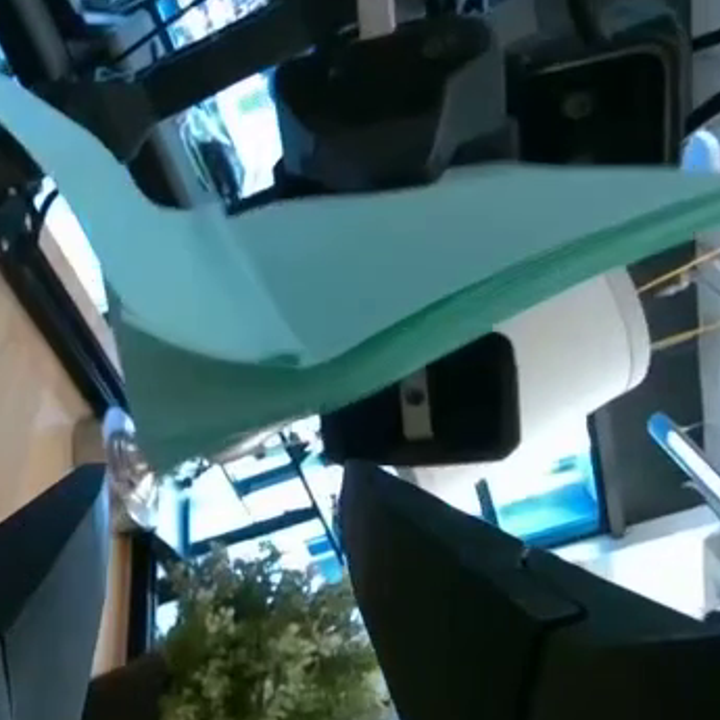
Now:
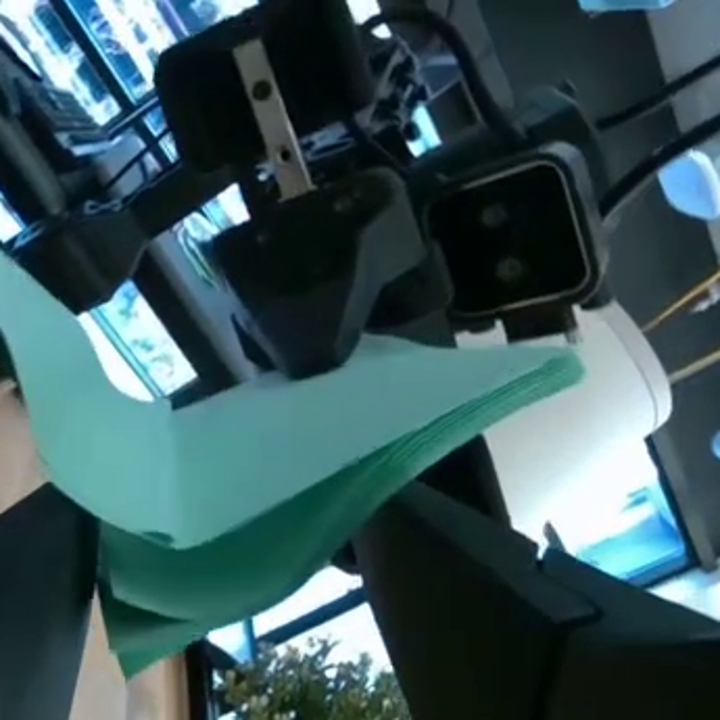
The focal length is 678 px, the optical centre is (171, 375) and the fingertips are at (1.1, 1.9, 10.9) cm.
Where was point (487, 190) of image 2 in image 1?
[576, 76]
